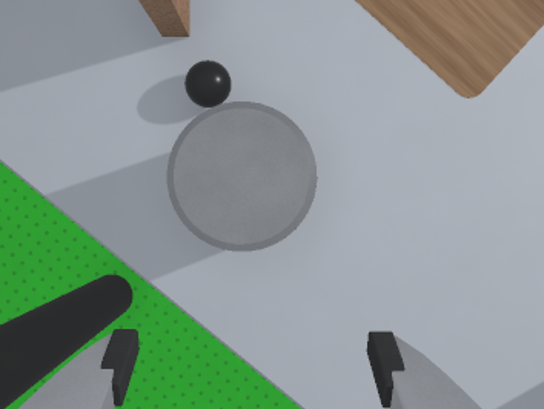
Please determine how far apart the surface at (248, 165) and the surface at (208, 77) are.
Approximately 10.3 cm.
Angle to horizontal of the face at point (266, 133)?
Approximately 0 degrees.
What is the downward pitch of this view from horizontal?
Approximately 89 degrees.
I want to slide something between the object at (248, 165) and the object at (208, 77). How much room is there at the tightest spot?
Approximately 1.7 cm.
